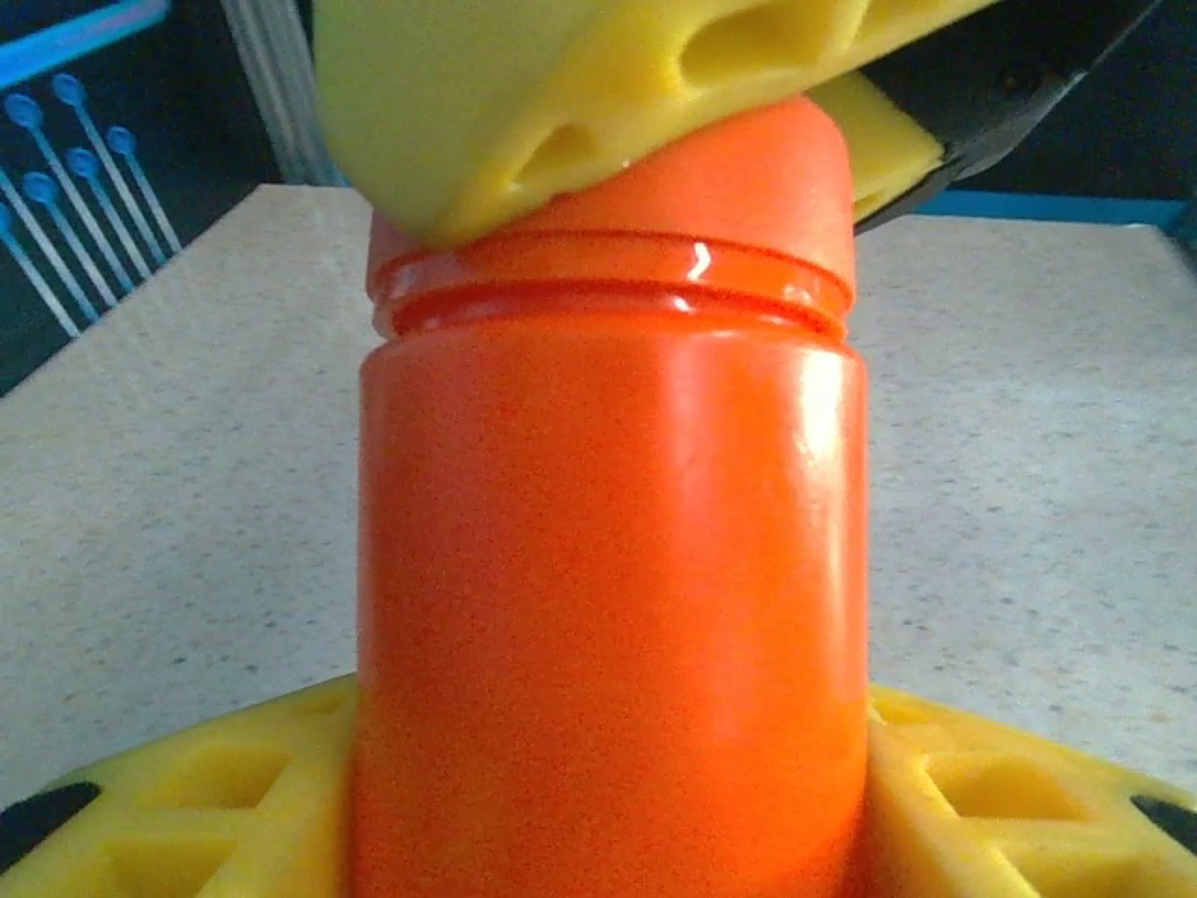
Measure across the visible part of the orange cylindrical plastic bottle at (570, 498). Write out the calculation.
Physical size ~ 4.4 cm
Edges: (361, 498), (865, 498)
Size in pixels = 865 - 361 = 504 px
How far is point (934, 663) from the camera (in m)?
0.28
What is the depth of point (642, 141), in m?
0.05
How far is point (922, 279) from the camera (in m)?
0.47
